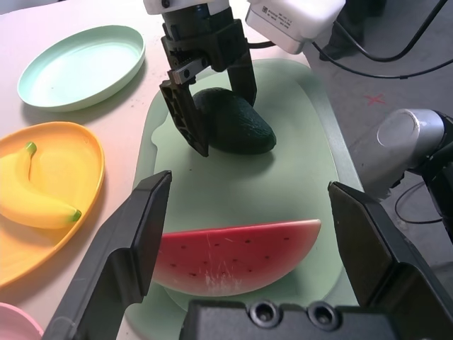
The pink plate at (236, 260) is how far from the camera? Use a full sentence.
The pink plate at (236, 260) has a depth from the camera of 16.6 cm.
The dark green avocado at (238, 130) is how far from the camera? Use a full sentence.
The dark green avocado at (238, 130) has a depth from the camera of 23.7 cm.
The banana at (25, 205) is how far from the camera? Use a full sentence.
The banana at (25, 205) has a depth from the camera of 26.2 cm.
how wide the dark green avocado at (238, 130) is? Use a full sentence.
The real-world width of the dark green avocado at (238, 130) is close to 4.5 cm.
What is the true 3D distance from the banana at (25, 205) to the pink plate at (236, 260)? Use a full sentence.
As the crow flies, the banana at (25, 205) to the pink plate at (236, 260) is 21.9 cm.
